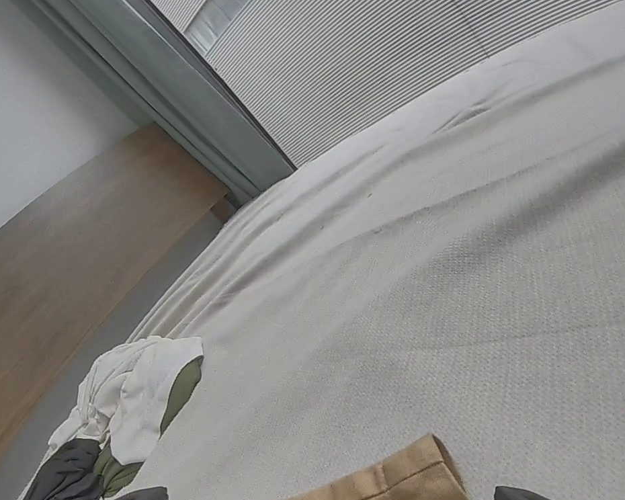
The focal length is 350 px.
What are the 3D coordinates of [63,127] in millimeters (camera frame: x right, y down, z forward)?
(-855, -455, 1058)

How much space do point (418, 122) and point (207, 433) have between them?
22.07 inches

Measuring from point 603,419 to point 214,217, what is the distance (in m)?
1.339

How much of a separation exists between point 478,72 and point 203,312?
682 millimetres

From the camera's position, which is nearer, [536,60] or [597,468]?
[597,468]

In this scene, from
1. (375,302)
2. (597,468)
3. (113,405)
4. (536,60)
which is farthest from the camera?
(536,60)

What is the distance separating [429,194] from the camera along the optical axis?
0.295 meters

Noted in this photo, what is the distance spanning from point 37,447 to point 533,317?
3.342 feet

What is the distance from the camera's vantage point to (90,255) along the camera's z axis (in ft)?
2.972

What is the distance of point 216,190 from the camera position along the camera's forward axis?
4.214 feet

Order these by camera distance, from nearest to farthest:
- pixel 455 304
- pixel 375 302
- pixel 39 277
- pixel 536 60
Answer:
pixel 455 304 < pixel 375 302 < pixel 536 60 < pixel 39 277

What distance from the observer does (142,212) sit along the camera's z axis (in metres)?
1.061

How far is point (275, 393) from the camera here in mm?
218

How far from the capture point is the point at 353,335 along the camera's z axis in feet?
0.687

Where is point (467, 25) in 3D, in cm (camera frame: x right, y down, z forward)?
(37.8, -58.3, 78.0)

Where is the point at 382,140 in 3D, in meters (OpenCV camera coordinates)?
(0.129, -0.210, 0.651)

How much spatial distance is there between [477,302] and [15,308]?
1.014 meters

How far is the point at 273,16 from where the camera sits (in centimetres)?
97.0

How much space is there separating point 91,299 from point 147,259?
21.3 centimetres

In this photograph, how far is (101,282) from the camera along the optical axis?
897 millimetres

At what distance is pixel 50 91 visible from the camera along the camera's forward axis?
3.474ft

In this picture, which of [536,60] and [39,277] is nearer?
[536,60]

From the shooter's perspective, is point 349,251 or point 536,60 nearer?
point 349,251
